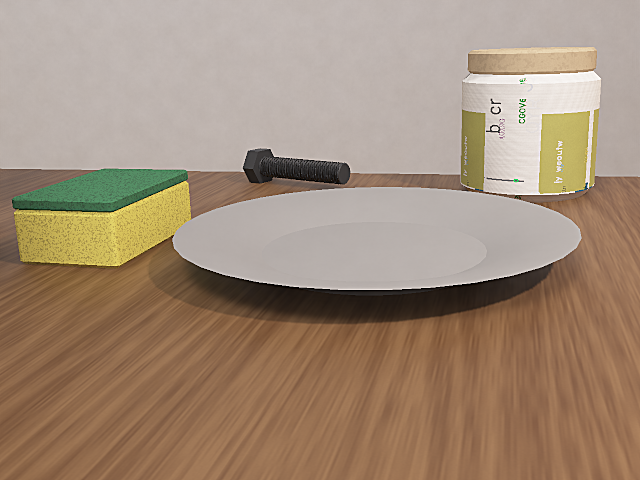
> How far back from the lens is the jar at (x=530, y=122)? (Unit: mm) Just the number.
455
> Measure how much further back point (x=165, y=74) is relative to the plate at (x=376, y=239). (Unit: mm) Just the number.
2571
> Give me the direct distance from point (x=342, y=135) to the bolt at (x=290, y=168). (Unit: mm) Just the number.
2562
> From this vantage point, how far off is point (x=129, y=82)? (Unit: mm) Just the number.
2950
